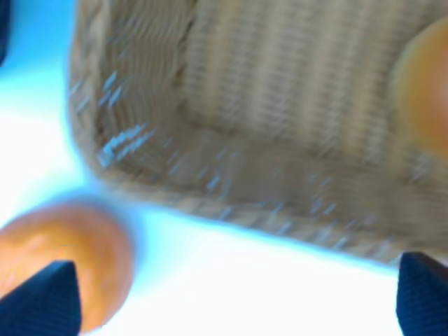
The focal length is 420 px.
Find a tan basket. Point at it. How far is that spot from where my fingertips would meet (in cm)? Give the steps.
Where the fingertips would meet: at (239, 279), depth ≈ 12.0 cm
Tan basket: at (280, 126), depth ≈ 22.5 cm
Ahead = object depth - fingertip depth = 22.5 - 12.0 = 10.5 cm
Right of the fingertips ≈ 2.6 cm
Down from the fingertips ≈ -5.5 cm
Straight-line distance = √(ahead² + right² + down²) = √(10.5² + 2.6² + (-5.5)²) = 12.1 cm
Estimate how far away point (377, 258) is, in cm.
17.7
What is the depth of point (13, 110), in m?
0.24
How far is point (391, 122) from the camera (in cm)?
22.2
